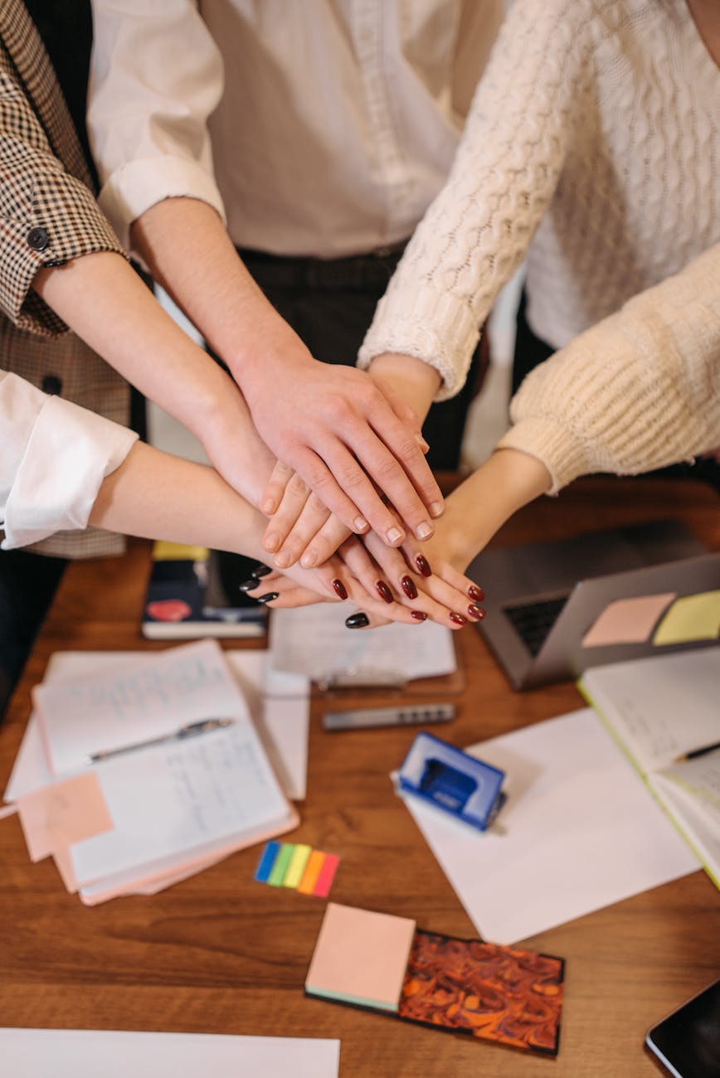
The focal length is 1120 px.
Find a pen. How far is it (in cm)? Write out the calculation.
Pixel: (162, 740)
Edges: (85, 760), (233, 719)
Size in the image = sqrt((233 - 85)**2 + (760 - 719)**2) = 154 px
Real size ~ 13.5 cm
Distance = focal length * real size / size in the image = 1120 * 13.5 / 154 = 98.2 cm
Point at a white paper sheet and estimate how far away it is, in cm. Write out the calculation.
Pixel: (555, 831)
Edges: (447, 876), (650, 794)
Size in the image = sqrt((650 - 447)**2 + (876 - 794)**2) = 219 px
Real size ~ 18.0 cm
Distance = focal length * real size / size in the image = 1120 * 18.0 / 219 = 92.1 cm
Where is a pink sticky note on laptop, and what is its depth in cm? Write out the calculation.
Pixel: (627, 620)
Edges: (582, 643), (675, 596)
Size in the image = sqrt((675 - 582)**2 + (643 - 596)**2) = 104 px
Real size ~ 9.2 cm
Distance = focal length * real size / size in the image = 1120 * 9.2 / 104 = 99.1 cm
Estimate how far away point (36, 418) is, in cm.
86.7
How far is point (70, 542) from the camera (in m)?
1.094
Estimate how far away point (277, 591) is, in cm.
93.0
